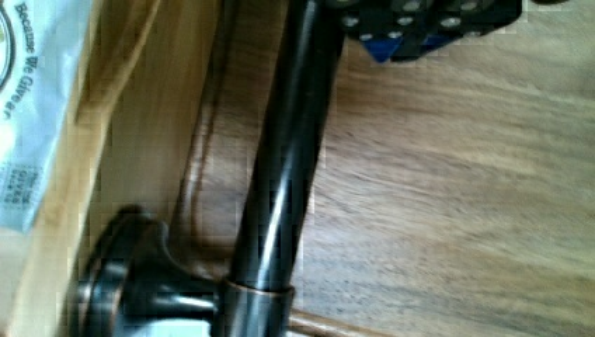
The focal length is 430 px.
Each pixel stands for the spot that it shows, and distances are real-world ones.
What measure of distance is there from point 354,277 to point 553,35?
15.8 centimetres

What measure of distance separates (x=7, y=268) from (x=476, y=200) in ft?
0.722

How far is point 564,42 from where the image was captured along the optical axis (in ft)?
0.723

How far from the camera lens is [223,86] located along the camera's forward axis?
0.217 meters

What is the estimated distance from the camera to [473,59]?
0.718ft

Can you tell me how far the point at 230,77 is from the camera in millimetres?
218

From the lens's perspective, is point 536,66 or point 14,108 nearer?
point 14,108

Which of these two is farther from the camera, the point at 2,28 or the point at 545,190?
the point at 545,190

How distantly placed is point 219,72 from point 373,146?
8.6 centimetres

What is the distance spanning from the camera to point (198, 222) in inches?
8.38

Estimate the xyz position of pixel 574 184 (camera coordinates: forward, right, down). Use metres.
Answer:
(0.216, 0.135, 0.010)

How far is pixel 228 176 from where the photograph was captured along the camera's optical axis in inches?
8.45

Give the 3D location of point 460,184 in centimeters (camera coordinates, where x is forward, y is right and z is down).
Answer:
(21.5, 7.8, 1.0)

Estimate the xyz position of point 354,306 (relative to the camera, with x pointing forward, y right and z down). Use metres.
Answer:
(0.211, 0.024, 0.069)

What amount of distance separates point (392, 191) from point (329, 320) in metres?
0.070

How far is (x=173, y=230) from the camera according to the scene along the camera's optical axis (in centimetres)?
21.2

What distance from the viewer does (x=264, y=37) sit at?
0.720ft

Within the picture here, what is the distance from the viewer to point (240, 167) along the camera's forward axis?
215 millimetres

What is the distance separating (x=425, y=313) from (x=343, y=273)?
0.147 feet

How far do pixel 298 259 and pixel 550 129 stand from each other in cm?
14.2
